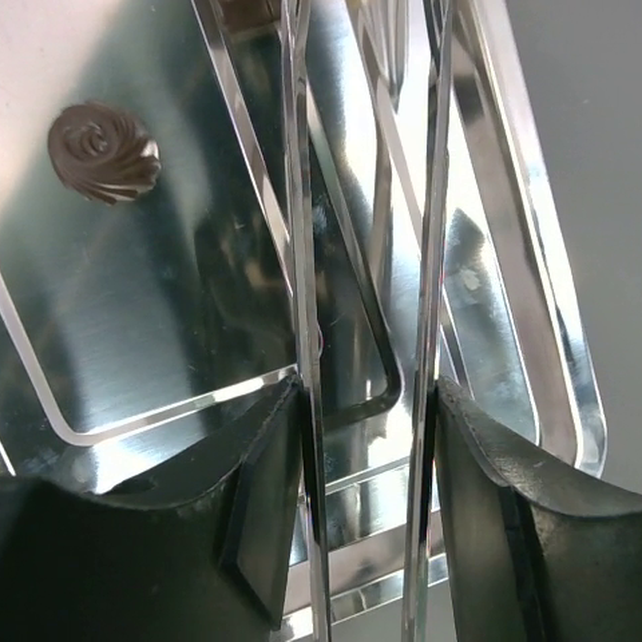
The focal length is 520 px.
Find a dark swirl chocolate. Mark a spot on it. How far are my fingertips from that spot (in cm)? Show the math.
Where the fingertips would meet: pixel (367, 389), depth: about 14.9 cm
Dark swirl chocolate: pixel (103, 153), depth: about 14.1 cm
Forward = object depth - fingertip depth = 14.1 - 14.9 = -0.8 cm
Right of the fingertips: about -7.2 cm
Down from the fingertips: about -6.5 cm
Total distance = sqrt(forward^2 + right^2 + down^2) = sqrt((-0.8)^2 + (-7.2)^2 + (-6.5)^2) = 9.7 cm
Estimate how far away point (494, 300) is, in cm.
17.9
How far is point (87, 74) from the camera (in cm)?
15.1
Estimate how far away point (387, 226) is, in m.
0.170
